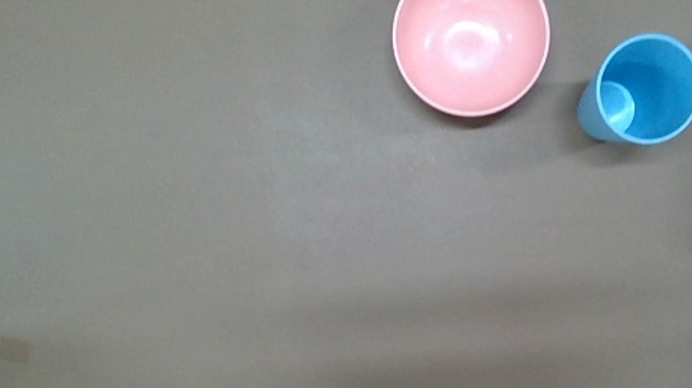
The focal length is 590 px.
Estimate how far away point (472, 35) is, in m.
0.54
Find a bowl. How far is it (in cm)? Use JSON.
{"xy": [472, 27], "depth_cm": 53.4}
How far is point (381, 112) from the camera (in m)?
0.56
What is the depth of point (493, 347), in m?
0.58
